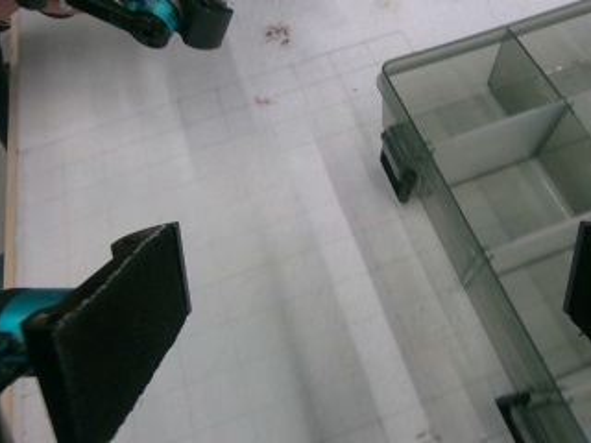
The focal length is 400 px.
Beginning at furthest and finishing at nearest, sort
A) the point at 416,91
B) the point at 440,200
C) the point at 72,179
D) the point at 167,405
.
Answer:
the point at 72,179, the point at 416,91, the point at 167,405, the point at 440,200

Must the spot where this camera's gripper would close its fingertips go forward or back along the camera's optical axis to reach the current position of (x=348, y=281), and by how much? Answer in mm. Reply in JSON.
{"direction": "forward", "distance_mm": 71}

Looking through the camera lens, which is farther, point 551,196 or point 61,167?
point 61,167

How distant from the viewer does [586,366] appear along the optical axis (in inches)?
5.90

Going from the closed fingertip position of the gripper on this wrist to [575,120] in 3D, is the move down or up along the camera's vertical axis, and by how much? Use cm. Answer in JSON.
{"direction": "up", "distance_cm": 4.8}

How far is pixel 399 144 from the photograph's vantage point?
17.0cm

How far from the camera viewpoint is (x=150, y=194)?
222mm

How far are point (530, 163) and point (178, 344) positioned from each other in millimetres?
189

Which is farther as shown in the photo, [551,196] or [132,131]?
[132,131]

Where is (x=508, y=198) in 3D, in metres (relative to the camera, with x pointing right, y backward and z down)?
(0.103, -0.185, -0.011)

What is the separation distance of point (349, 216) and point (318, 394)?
0.268ft

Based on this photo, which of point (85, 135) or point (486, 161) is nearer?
point (486, 161)

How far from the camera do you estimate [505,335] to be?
144 millimetres

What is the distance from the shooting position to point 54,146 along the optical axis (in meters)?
0.25

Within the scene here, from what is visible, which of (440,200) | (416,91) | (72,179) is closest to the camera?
(440,200)

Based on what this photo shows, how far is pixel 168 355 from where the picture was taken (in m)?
0.18

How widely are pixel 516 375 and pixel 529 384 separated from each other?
0.02m

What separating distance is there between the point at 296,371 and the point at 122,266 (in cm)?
11.7

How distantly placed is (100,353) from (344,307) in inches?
5.00

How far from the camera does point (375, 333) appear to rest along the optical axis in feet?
0.56

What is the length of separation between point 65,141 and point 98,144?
22 millimetres

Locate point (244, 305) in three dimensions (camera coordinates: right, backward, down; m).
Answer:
(-0.023, -0.186, 0.038)

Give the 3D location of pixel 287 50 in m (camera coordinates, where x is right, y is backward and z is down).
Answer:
(-0.005, -0.252, -0.107)

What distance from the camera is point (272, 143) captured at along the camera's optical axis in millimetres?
223

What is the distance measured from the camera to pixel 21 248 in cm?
22.1

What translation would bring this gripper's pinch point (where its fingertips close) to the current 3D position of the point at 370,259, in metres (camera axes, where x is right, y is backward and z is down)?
(0.016, -0.074, 0.011)

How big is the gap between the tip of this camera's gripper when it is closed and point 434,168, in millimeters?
61
